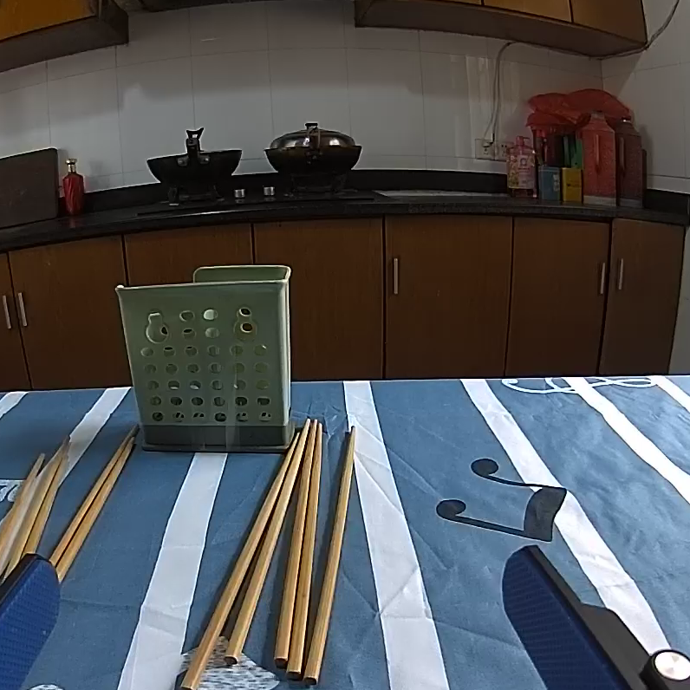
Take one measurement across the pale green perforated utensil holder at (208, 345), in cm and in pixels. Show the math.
True span ≈ 12.8 cm
Edges: (128, 360), (289, 357)
Apparent span = √((289 - 128)² + (360 - 357)²) = 161 px
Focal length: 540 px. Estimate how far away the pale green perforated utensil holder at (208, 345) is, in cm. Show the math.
Depth = focal length · true span / apparent span = 540 · 12.8 / 161 = 42.9 cm
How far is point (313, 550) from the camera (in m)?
0.319
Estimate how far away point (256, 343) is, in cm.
40.1
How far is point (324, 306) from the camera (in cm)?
154.1
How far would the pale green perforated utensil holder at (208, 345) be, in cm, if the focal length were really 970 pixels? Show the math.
Depth = focal length · true span / apparent span = 970 · 12.8 / 161 = 77.1 cm
